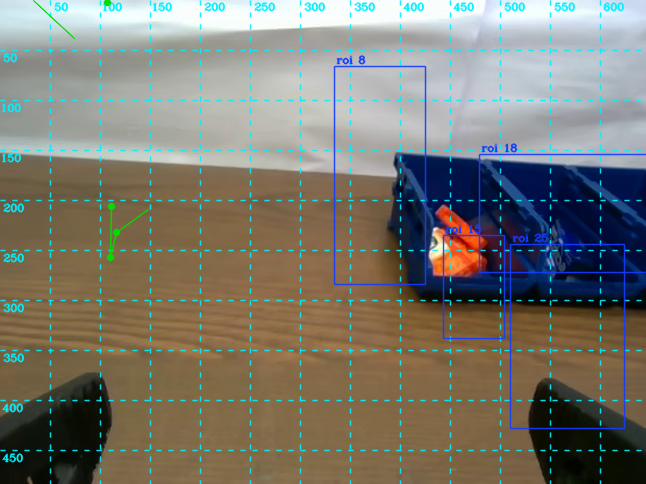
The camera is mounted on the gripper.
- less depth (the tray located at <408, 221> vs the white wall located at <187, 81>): tray
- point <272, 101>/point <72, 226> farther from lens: point <272, 101>
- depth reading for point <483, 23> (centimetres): 51
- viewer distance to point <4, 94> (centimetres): 54
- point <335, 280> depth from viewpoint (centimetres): 41
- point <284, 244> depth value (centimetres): 46
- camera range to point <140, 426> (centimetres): 26
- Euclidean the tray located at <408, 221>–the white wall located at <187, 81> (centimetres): 33
